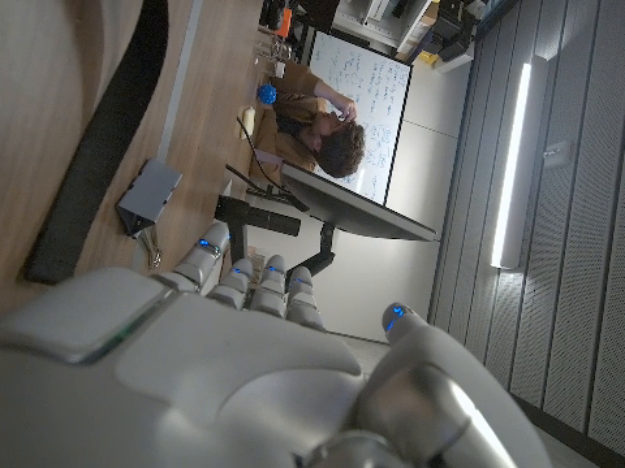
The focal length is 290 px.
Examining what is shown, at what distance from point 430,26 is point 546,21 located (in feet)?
2.32

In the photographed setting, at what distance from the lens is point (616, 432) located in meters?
1.05

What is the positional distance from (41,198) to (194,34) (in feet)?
0.63

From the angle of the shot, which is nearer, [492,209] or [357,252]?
[492,209]

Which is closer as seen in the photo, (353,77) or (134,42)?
(134,42)

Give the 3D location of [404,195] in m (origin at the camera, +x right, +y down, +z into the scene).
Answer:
(0.782, -0.299, 2.424)

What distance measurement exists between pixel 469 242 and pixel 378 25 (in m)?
1.70

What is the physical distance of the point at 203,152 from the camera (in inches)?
14.46

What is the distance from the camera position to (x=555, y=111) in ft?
5.26

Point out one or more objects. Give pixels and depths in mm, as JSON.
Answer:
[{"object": "backpack", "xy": [108, 144], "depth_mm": 152}]

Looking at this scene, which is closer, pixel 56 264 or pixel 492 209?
pixel 56 264

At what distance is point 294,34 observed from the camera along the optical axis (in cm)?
218.3

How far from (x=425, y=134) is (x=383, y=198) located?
73.6cm

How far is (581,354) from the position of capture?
1226 millimetres

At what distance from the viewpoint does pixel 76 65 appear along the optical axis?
13.3 cm

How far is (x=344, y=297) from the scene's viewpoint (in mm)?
2339

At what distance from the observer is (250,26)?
489mm

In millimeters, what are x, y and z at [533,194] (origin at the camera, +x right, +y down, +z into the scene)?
(1281, -211, 1632)
